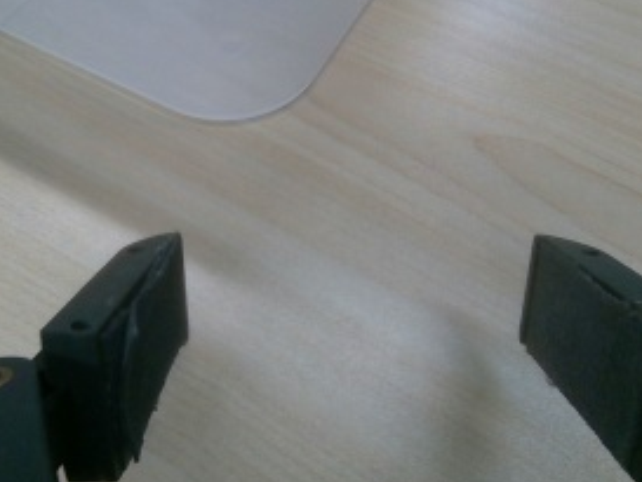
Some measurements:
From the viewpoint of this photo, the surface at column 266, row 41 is 15.5 centimeters away.
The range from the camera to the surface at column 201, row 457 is 10.8 centimeters.
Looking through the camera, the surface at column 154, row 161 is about 13.6 centimeters away.
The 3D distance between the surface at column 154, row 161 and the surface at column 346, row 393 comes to 7.8 centimeters.
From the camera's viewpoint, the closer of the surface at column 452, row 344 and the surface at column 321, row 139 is the surface at column 452, row 344.
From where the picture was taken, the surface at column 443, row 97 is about 15.1 centimeters away.
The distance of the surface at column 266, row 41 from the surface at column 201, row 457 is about 11.8 centimeters.
